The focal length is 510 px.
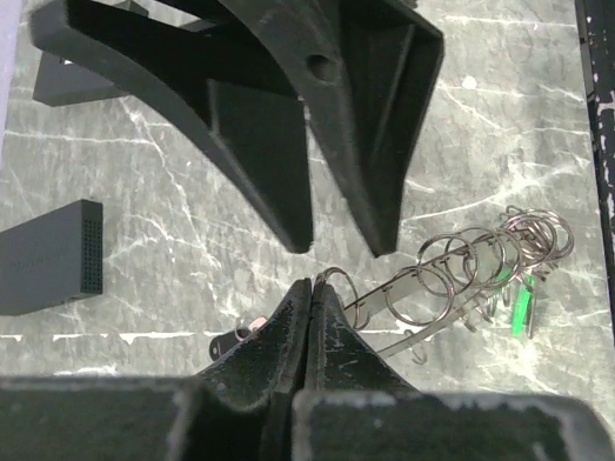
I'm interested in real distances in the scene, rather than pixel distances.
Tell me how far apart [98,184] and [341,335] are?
534 millimetres

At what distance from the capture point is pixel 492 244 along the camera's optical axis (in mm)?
323

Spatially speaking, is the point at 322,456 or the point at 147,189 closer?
the point at 322,456

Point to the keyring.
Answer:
(452,269)

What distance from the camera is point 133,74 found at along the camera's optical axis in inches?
6.18

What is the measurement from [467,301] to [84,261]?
1.278 feet

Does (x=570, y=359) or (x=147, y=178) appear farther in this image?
(x=147, y=178)

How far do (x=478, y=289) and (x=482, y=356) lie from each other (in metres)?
0.043

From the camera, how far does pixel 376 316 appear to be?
1.194 ft

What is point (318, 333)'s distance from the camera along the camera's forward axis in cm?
10.2

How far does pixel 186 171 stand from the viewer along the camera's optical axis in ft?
1.638

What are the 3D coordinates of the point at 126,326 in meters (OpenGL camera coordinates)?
(-0.177, -0.094, -0.507)

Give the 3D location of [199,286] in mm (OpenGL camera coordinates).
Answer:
(-96, -50, -462)

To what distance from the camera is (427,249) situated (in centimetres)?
35.0

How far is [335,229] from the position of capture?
0.394 m

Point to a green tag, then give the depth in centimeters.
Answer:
[521, 305], 30.5 centimeters

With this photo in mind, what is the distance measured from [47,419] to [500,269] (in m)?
0.319

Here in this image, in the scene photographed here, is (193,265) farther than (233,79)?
Yes

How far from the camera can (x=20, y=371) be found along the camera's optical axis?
0.593 meters
